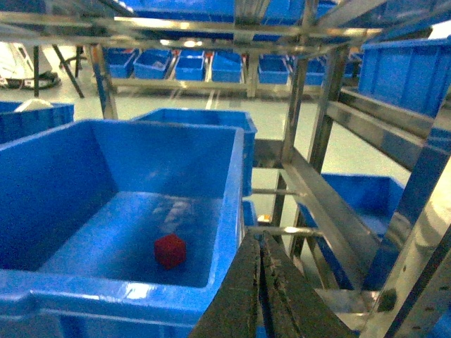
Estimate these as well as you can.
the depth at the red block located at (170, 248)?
about 42.4 centimeters
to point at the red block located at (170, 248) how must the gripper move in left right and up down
10.6 centimeters left, 23.8 centimeters down
